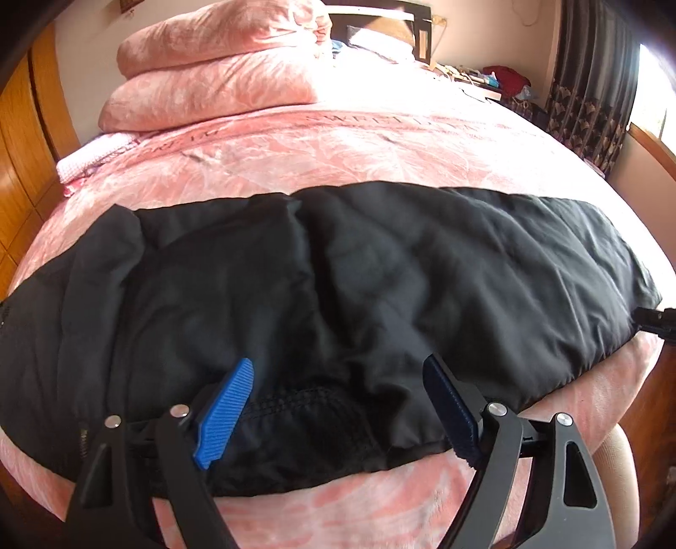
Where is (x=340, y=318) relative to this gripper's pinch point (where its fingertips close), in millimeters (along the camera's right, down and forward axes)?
(2, -18, 5)

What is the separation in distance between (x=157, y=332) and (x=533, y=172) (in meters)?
0.550

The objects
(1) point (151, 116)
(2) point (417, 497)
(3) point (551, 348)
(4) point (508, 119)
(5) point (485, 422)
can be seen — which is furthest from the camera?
(4) point (508, 119)

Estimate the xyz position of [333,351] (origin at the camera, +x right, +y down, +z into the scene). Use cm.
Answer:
(-0.2, 3.2, 12.6)

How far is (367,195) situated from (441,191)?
2.68 inches

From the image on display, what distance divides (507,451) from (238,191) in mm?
305

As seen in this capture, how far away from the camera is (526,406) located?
0.120 m

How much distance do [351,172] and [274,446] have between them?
0.274 metres

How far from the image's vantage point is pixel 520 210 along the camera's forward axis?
203mm

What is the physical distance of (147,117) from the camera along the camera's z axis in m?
0.406

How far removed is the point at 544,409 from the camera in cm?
12.0

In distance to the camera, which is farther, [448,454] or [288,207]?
[288,207]

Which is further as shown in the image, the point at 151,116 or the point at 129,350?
the point at 151,116

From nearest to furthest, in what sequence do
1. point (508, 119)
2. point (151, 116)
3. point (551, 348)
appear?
1. point (551, 348)
2. point (151, 116)
3. point (508, 119)

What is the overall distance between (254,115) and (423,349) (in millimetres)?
561

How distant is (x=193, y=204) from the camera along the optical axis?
0.645 feet

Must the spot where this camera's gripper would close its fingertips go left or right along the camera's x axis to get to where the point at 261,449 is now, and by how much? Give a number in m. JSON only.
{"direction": "left", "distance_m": 0.037}

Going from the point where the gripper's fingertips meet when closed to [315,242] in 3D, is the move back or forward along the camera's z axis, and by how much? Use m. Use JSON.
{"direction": "forward", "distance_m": 0.030}

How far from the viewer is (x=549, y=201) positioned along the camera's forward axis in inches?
9.00

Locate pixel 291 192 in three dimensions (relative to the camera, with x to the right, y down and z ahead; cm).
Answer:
(-4.8, -9.9, 25.5)

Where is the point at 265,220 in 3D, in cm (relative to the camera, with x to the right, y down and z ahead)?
(-4.9, -4.5, 16.8)

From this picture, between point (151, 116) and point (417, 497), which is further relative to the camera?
point (151, 116)

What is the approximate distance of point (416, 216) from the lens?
0.590ft

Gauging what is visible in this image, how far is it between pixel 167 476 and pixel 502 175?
17.52 inches

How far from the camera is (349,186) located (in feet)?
0.632

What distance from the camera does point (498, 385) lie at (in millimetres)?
119

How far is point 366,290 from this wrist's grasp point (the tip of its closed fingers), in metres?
0.039
